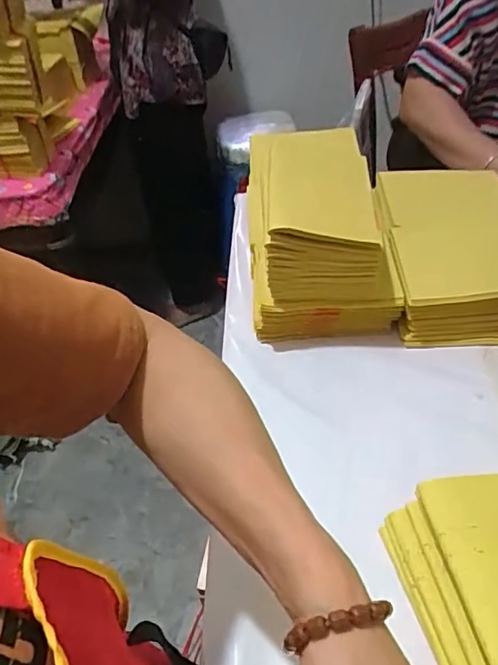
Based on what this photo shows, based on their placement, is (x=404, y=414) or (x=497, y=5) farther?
(x=497, y=5)

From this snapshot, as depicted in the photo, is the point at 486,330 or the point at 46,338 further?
the point at 486,330

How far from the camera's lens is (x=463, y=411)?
1.882 feet

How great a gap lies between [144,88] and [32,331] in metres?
1.471

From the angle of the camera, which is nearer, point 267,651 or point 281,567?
point 281,567

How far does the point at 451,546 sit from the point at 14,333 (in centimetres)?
33.1

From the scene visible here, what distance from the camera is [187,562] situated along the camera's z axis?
140.2cm

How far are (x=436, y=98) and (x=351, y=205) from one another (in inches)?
15.02

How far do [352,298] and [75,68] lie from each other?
4.312 ft

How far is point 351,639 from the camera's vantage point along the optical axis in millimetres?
212

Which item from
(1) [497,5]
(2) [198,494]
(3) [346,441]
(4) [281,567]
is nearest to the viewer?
(4) [281,567]

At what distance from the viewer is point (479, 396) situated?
58.5 cm

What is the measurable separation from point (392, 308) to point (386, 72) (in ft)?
3.095

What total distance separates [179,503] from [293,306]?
1.092m

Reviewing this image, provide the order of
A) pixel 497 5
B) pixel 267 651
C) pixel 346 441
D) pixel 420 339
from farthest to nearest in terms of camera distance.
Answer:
1. pixel 497 5
2. pixel 420 339
3. pixel 346 441
4. pixel 267 651

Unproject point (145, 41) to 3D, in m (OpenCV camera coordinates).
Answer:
(-0.268, -0.751, 1.466)

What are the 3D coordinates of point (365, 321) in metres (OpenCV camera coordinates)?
(0.140, -0.012, 0.648)

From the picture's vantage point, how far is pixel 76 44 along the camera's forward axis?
162.0 centimetres

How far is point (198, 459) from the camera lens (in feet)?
0.906

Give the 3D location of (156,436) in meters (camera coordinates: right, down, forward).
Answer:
(-0.051, 0.058, 0.296)

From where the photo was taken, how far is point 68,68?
1556mm

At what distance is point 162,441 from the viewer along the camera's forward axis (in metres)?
0.293

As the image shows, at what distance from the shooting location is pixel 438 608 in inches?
15.33
